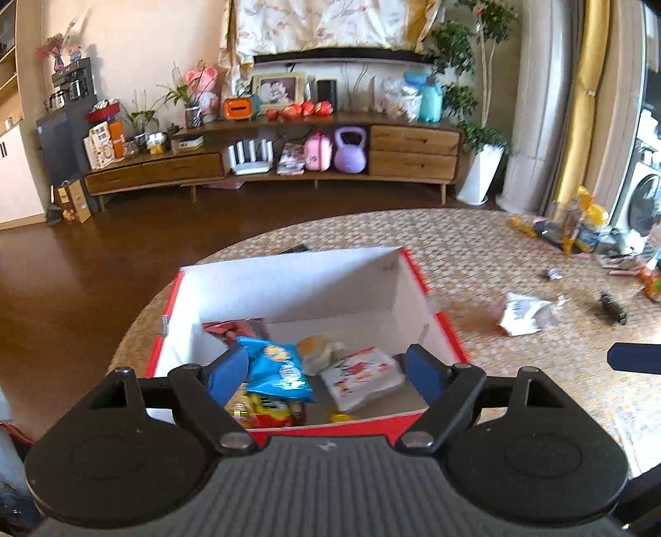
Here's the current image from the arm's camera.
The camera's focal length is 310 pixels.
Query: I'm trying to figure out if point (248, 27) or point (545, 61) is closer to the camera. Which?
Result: Point (545, 61)
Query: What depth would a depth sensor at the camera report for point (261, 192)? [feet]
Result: About 6.2 ft
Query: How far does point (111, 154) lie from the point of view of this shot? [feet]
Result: About 5.6 ft
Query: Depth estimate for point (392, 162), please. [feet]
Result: About 5.3 ft
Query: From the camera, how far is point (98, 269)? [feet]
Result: About 4.5 ft
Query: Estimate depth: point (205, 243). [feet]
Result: About 5.0 ft
